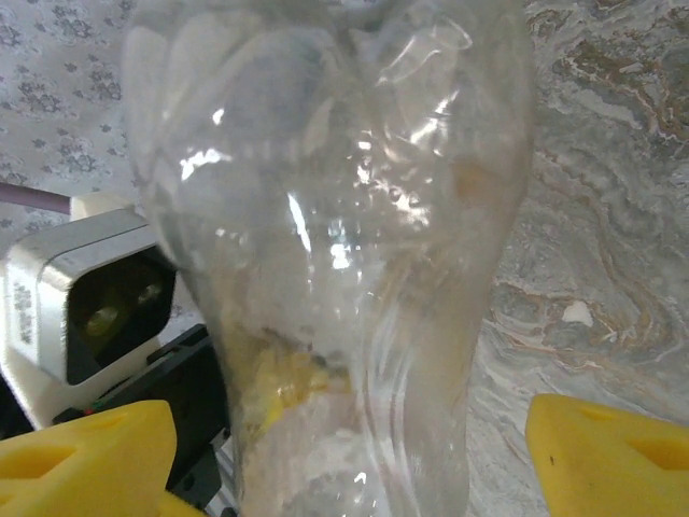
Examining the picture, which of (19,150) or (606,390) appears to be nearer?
(606,390)

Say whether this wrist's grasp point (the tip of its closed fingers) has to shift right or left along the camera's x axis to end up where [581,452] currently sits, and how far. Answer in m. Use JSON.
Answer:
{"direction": "right", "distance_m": 0.041}

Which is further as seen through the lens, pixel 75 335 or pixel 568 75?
pixel 568 75

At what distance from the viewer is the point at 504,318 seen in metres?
0.350

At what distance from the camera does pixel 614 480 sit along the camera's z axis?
0.065 meters

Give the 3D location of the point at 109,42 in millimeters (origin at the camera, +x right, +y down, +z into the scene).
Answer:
(-343, -314, 603)

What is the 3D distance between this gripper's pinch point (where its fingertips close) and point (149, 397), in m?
0.090

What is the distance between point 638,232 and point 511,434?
17.4 centimetres

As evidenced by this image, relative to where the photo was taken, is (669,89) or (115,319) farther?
(669,89)

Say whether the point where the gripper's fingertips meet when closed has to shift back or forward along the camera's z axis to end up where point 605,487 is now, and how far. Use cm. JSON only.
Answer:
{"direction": "back", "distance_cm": 2.6}

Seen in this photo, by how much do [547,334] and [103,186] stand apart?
0.614m

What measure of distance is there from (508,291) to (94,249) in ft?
1.043

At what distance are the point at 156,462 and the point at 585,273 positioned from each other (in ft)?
1.037

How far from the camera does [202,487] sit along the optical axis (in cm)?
17.6

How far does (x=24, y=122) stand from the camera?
553 millimetres

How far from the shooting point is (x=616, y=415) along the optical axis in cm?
7.8

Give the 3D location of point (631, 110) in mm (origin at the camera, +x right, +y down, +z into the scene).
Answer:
(222, -116, 324)

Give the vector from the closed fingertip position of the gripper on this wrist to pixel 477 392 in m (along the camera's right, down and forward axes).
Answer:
(0.108, 0.075, 0.254)

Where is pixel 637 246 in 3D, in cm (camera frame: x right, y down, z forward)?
(20.5, -0.9, 29.2)

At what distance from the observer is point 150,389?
0.148 metres

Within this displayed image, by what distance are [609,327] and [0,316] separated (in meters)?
0.331

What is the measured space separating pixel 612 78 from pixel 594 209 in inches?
4.61

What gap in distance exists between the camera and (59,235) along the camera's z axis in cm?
11.5

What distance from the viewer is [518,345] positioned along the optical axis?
1.096ft

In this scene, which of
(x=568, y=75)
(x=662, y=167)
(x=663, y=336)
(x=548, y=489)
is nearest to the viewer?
(x=548, y=489)

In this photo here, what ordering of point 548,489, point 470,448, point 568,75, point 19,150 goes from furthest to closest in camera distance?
point 19,150 → point 568,75 → point 470,448 → point 548,489

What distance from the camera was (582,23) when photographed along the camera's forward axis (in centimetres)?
38.0
